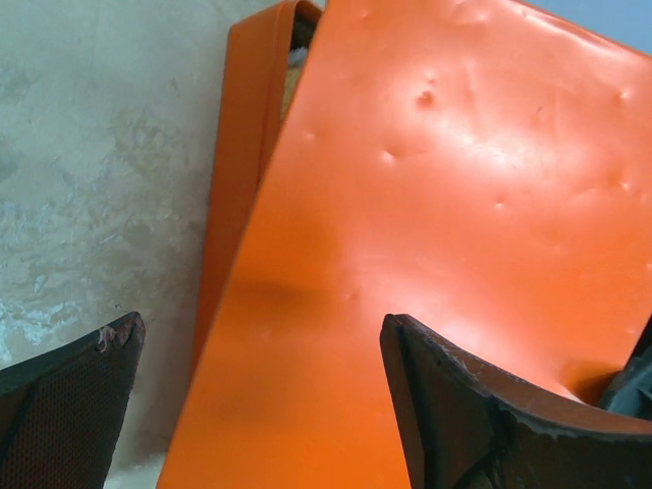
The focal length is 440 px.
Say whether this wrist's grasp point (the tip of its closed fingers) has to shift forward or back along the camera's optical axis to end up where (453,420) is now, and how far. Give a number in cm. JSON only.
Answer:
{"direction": "back", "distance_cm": 4.9}

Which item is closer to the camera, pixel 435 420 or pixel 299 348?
pixel 435 420

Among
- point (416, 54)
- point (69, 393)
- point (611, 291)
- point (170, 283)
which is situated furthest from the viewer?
point (170, 283)

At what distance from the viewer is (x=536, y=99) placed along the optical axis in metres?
0.197

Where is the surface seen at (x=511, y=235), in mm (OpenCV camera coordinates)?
(83, -4, 202)

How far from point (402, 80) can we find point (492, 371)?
0.133 m

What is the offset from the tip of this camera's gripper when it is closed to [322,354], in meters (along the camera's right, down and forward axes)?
(0.017, 0.023, 0.052)

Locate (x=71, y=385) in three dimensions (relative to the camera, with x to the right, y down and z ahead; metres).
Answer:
(-0.057, 0.031, 0.093)

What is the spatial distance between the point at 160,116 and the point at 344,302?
0.538 ft

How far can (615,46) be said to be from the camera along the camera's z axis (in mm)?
199

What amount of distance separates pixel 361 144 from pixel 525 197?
0.254 feet

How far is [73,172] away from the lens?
8.88 inches

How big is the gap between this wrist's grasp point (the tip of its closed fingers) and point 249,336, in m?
0.053

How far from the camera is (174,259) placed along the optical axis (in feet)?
0.901

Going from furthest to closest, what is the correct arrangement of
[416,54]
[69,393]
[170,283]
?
[170,283] > [416,54] > [69,393]

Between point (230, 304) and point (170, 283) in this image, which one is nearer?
point (230, 304)

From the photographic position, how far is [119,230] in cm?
24.6

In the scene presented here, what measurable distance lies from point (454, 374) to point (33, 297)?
0.214 m

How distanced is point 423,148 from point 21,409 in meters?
0.169

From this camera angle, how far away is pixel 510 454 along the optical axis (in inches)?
2.92

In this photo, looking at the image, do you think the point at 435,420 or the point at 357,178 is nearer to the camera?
the point at 435,420

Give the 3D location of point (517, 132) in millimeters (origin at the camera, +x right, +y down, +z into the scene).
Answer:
(83, -49, 197)

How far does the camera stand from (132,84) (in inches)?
9.71

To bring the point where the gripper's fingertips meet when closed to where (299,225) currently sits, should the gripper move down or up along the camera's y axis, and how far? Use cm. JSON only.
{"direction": "up", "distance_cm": 3.5}

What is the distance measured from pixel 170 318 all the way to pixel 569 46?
0.257 m

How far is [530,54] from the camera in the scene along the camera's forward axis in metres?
0.194

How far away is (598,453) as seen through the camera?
5.4 cm
